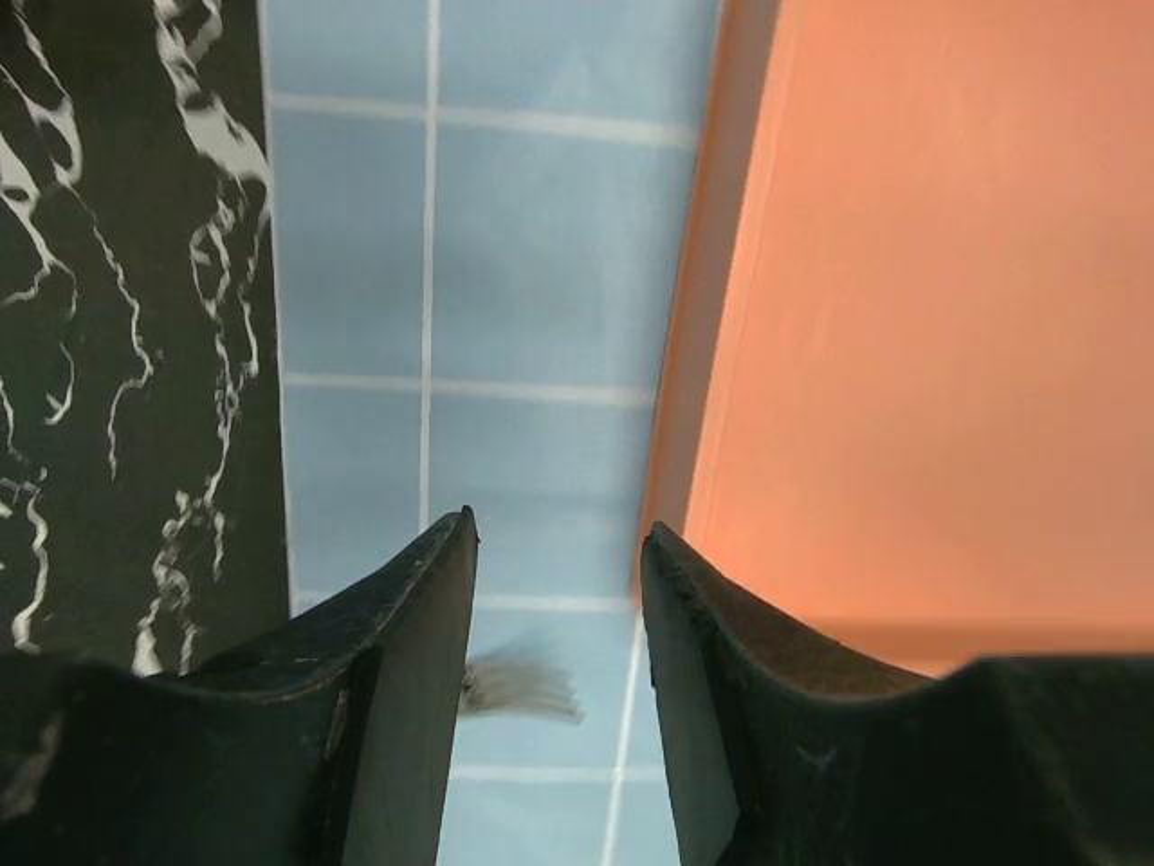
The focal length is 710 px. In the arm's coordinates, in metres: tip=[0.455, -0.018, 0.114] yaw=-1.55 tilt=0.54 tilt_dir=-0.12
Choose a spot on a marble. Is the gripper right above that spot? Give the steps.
Marble: at (141, 479)
Where the gripper would land: (538, 403)
Error right in the image ≈ -0.135 m
Error up in the image ≈ -0.024 m
Image right, in the arm's axes = (cos(yaw), sin(yaw)) = (cos(-1.55), sin(-1.55)) = (0.021, -1.000)
Image up, in the arm's axes = (-sin(yaw), cos(yaw)) = (1.000, 0.021)
Move = error right · image right + error up · image up = -0.135 · (0.021, -1.000) + (-0.024) · (1.000, 0.021) = (-0.027, 0.134) m
New position = tip + move = (0.455, -0.018) + (-0.027, 0.134) = (0.428, 0.116) m
Distance to move = √((-0.027)² + 0.134²) = 0.137 m
Lined up (within 0.02 m)? 0.137 ≥ 0.02, so no
